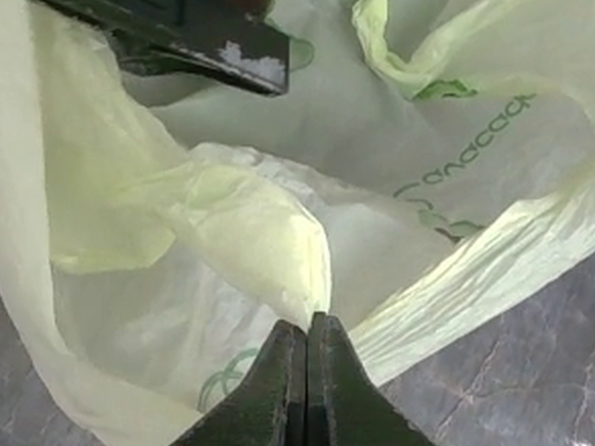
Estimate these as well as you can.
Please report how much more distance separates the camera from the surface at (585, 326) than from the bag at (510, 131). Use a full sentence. The offset in depth of the surface at (585, 326) relative to the bag at (510, 131) is 9.0 cm.
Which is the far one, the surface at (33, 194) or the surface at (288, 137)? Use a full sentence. Given the surface at (33, 194) and the surface at (288, 137), the farther one from the lens is the surface at (288, 137).
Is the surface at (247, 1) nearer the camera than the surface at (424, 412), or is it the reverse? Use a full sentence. For the surface at (247, 1) versus the surface at (424, 412), closer to the camera is the surface at (247, 1).
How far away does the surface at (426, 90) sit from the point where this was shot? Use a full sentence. The surface at (426, 90) is at a depth of 37.1 cm.
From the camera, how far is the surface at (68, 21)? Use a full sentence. The z-distance from the camera to the surface at (68, 21) is 21.2 cm.
